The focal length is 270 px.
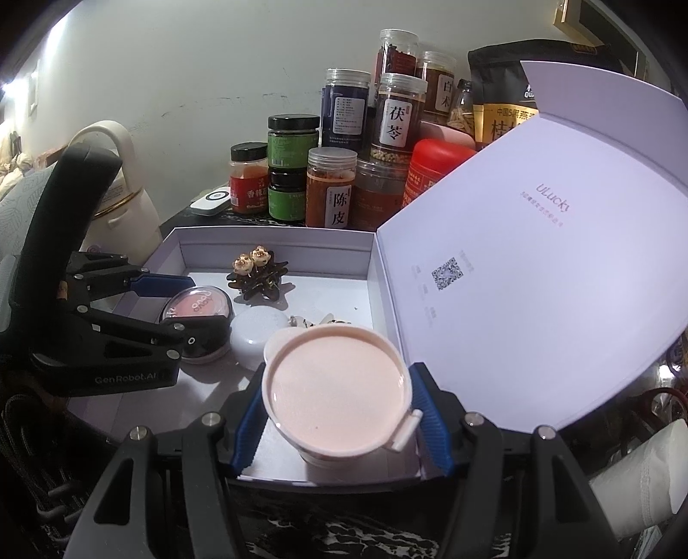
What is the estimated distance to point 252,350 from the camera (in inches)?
7.01

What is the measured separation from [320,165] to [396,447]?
29.0 centimetres

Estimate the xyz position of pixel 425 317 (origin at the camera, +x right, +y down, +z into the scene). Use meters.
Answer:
(0.051, 0.012, 0.157)

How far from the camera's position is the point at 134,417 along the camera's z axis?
14.7 cm

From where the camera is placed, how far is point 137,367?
92 millimetres

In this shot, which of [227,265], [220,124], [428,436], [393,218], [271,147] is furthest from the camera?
[220,124]

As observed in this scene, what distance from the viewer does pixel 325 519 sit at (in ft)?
0.407

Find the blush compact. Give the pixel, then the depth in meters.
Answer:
(198,305), 0.186 meters

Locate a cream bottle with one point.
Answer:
(337, 387)

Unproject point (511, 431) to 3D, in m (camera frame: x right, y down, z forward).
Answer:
(0.059, 0.047, 0.069)

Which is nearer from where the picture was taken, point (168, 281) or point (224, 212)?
point (168, 281)

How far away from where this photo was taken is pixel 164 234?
344mm

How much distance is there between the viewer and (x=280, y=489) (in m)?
0.129

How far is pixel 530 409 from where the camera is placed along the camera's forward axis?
8.2cm

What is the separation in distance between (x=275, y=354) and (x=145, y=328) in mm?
80

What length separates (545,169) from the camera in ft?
0.422

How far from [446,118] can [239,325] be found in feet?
1.270

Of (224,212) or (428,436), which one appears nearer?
(428,436)

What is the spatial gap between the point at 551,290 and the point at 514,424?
0.065 meters
